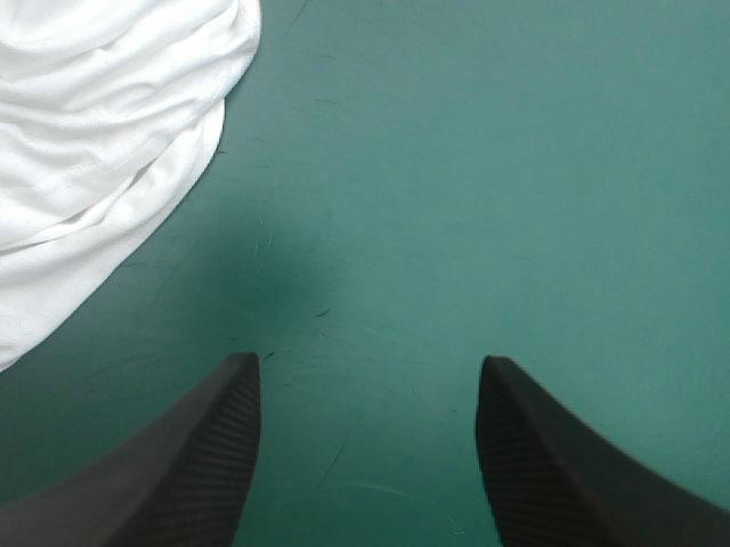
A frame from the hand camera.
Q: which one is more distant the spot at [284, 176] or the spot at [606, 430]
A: The spot at [606, 430]
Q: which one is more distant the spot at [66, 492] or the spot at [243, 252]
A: The spot at [243, 252]
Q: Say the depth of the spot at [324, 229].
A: 27.4 cm
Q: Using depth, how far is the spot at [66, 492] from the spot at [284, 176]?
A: 20.9 cm
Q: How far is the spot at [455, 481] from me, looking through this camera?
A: 29.4 cm
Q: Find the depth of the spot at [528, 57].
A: 29.2 cm
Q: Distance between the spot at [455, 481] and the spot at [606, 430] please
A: 8.9 cm
